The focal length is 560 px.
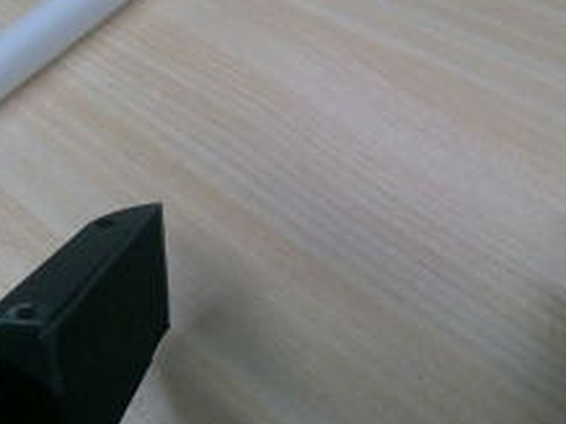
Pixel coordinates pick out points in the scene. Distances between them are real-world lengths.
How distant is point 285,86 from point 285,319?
2.22 inches

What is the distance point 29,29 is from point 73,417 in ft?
0.35

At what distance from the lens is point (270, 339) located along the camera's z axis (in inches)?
4.13

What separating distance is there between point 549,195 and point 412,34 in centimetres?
5.3

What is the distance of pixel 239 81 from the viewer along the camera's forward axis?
134 millimetres

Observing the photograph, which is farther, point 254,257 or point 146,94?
point 146,94

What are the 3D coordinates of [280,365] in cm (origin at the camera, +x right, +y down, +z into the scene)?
(0.0, 2.8, 10.3)

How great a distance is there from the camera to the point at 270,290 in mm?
109

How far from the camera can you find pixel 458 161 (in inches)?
4.71

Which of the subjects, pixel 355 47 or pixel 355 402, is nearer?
pixel 355 402

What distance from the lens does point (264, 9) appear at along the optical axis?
14.5cm

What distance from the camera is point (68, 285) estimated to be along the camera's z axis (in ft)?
0.22

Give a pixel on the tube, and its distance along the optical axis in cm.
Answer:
(55, 21), 14.0 cm

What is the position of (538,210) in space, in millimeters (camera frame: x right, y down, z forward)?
(53, 0, 113)

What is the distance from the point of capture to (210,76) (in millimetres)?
136

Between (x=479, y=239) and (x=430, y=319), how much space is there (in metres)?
0.02

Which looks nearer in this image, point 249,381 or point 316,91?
point 249,381

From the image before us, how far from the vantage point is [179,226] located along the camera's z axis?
11.8 centimetres
